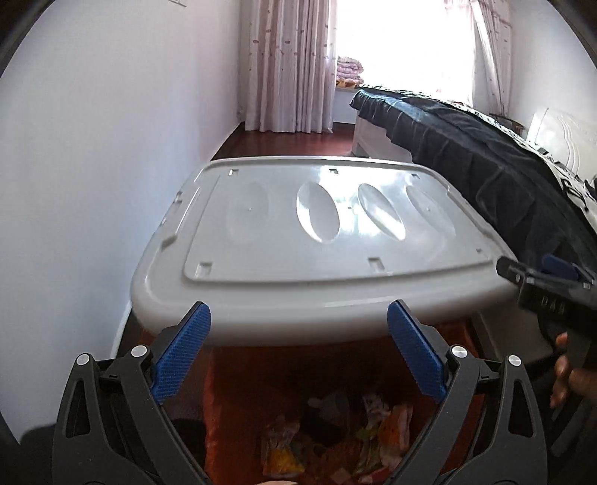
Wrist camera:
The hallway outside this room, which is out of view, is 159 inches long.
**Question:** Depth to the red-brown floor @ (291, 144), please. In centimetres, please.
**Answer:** 176.7 cm

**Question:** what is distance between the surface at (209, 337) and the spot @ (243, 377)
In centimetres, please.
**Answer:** 9.6 cm

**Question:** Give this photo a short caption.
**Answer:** Storage bin beside a bed

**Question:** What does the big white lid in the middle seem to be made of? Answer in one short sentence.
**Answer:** It seems to be made of plastic.

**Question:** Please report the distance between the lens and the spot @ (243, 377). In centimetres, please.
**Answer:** 26.6 cm

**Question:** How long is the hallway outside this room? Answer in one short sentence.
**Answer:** The hallway is 159 inches long.

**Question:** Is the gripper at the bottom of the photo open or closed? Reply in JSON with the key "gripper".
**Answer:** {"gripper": "open"}

